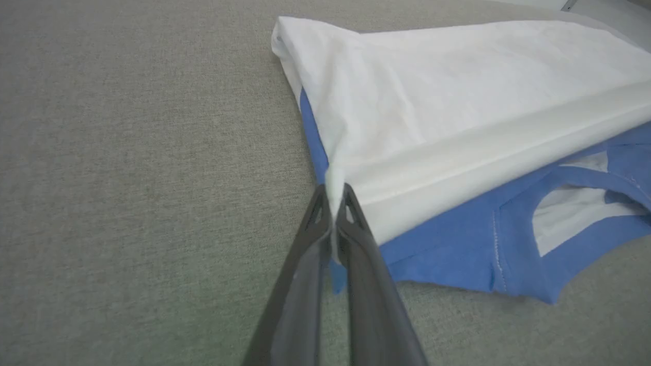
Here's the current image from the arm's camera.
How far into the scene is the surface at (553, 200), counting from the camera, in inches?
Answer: 7.1 inches
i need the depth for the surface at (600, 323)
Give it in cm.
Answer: 15.2 centimeters
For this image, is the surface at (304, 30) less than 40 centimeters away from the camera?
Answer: yes
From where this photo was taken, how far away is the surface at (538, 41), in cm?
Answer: 25.6 centimeters
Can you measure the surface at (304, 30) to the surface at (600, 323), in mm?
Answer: 289 millimeters
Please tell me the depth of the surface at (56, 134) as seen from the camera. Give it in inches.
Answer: 5.9 inches
